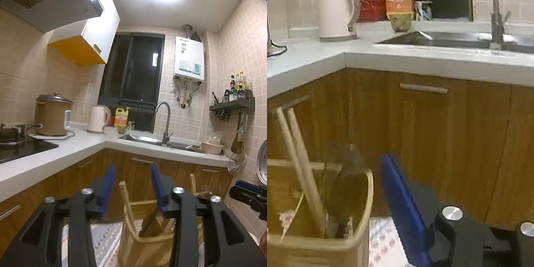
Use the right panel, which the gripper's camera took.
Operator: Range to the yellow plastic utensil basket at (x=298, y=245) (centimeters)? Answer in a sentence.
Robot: The depth of the yellow plastic utensil basket at (x=298, y=245) is 13.6cm.
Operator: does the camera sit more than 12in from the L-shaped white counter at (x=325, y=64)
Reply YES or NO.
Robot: YES
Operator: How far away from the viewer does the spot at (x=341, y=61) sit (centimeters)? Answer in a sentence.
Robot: The spot at (x=341, y=61) appears at a camera distance of 82.5cm.
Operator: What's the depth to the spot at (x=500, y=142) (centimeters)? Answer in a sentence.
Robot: The distance from the camera to the spot at (x=500, y=142) is 75.9cm.
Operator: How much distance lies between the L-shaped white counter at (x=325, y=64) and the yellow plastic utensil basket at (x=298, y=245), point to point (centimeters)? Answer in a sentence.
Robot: distance from the L-shaped white counter at (x=325, y=64) to the yellow plastic utensil basket at (x=298, y=245) is roughly 69.5cm
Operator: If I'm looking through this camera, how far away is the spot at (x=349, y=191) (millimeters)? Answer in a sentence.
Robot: The depth of the spot at (x=349, y=191) is 194mm.
